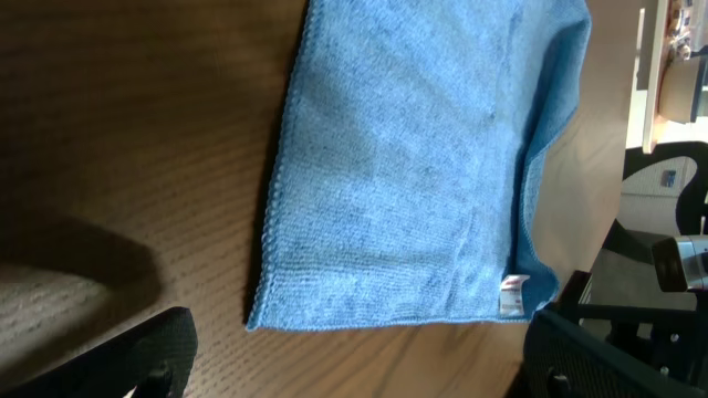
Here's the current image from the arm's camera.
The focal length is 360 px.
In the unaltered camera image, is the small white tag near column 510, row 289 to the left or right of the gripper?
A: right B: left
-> A
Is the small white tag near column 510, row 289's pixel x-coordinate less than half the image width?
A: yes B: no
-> B
